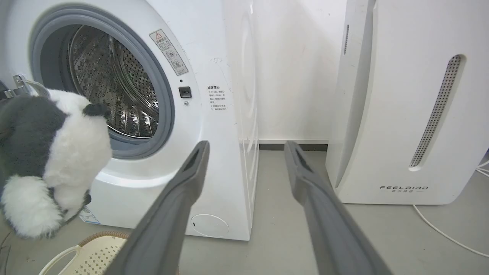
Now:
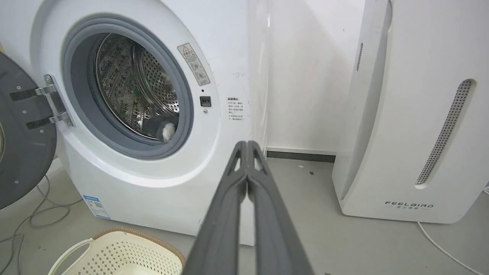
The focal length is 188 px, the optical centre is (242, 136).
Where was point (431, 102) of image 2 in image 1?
[421, 81]
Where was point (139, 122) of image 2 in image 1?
[123, 122]
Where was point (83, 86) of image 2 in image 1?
[56, 85]
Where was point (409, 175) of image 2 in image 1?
[402, 159]
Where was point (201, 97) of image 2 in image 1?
[180, 88]
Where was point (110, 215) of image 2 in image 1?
[99, 220]
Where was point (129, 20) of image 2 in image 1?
[96, 9]
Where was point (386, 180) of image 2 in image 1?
[380, 164]
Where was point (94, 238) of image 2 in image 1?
[80, 245]
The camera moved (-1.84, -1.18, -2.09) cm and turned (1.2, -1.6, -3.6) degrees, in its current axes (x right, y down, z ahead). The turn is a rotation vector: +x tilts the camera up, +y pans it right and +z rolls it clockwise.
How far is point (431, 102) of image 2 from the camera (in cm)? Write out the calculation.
In image 1: (421, 81)
Lens distortion: too large to triangulate
Estimated depth ≈ 42.0 cm
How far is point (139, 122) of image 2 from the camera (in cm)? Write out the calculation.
In image 1: (123, 122)
Lens distortion: small
With the camera's turn undone = (123, 122) rotated by (-1.2, 1.6, 3.6) degrees = (131, 119)
Shift in x = 131 - 139 = -8 px, too small to triangulate
Estimated depth ≈ 62.0 cm
